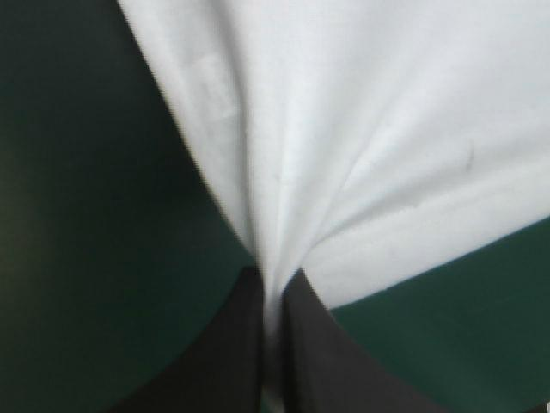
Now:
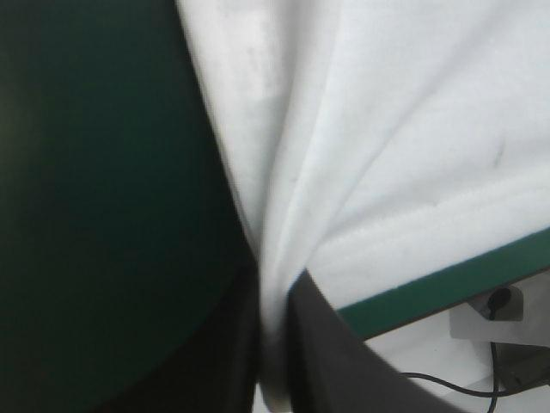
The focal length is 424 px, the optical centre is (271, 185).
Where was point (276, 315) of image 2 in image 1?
moved
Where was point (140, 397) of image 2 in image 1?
on the gripper
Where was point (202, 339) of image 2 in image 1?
on the gripper
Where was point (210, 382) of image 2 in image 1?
on the gripper
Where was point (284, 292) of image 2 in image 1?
moved
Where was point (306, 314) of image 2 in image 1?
on the gripper
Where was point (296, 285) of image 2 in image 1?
on the gripper
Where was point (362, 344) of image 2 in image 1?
on the gripper
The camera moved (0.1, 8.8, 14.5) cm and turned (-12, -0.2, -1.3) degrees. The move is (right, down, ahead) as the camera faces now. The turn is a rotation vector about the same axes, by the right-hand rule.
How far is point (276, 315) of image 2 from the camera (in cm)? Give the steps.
Same point in image 1: it moved, so can't triangulate
Estimated depth ≈ 10.2 cm
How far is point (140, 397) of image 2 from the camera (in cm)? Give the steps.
Same point in image 1: it moves with the camera, so can't triangulate
Estimated depth ≈ 6.1 cm
